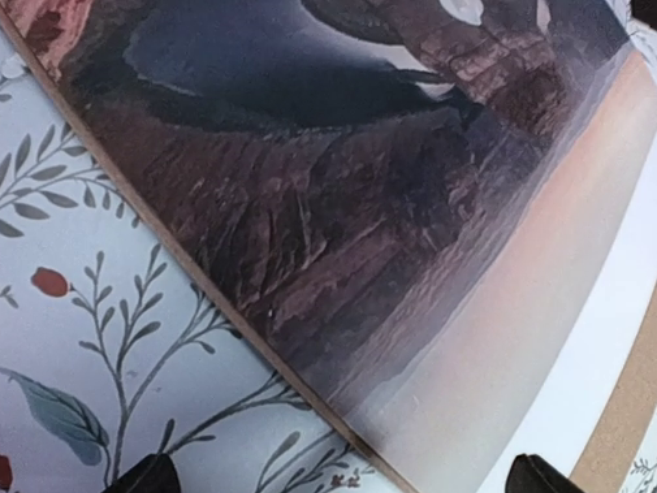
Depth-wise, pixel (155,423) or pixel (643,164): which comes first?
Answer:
pixel (155,423)
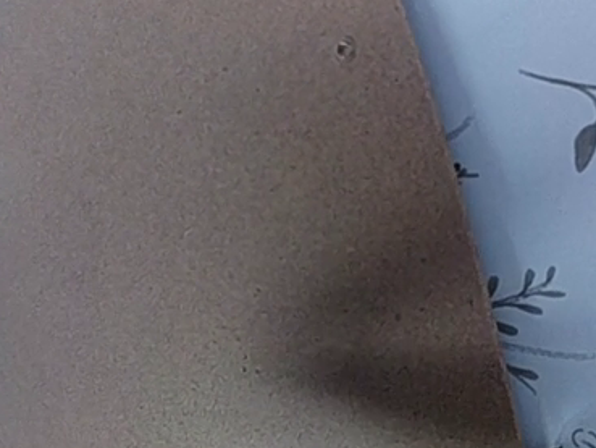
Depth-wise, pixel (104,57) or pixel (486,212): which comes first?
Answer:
pixel (486,212)
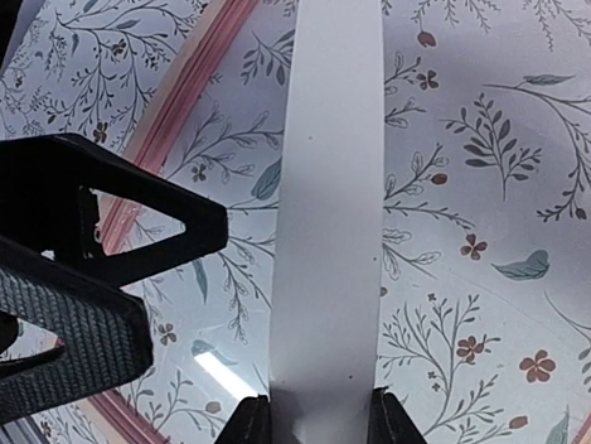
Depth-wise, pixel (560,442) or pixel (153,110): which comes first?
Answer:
pixel (560,442)
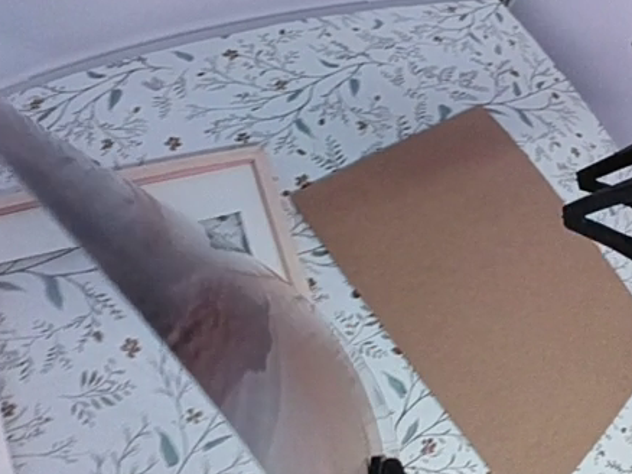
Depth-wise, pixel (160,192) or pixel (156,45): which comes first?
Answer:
pixel (160,192)
